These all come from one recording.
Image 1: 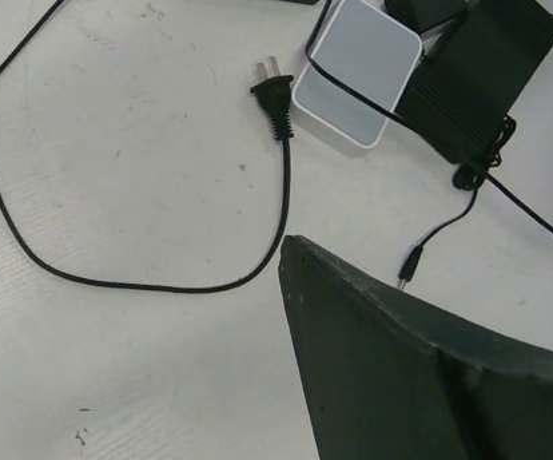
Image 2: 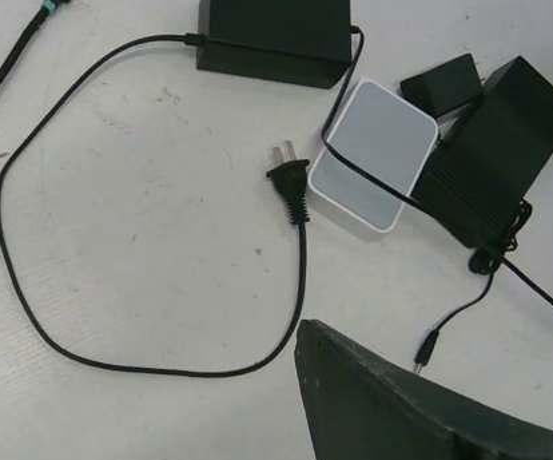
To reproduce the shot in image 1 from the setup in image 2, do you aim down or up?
down
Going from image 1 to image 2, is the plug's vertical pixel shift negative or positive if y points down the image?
positive
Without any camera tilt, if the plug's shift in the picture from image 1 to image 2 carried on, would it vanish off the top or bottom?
bottom
